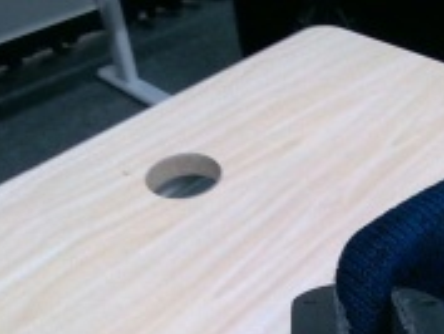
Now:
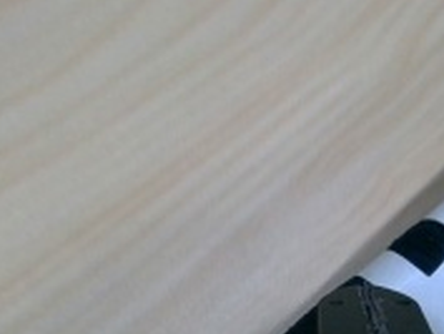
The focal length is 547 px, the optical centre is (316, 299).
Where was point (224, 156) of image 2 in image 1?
out of view
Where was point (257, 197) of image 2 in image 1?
out of view
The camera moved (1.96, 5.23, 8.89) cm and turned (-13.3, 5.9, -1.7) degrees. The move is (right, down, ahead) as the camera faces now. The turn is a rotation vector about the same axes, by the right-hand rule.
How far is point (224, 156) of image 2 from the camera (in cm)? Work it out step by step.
Same point in image 1: out of view, so can't triangulate
Depth ≈ 15.5 cm
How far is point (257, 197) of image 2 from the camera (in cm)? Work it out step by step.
Same point in image 1: out of view, so can't triangulate
Depth ≈ 15.0 cm
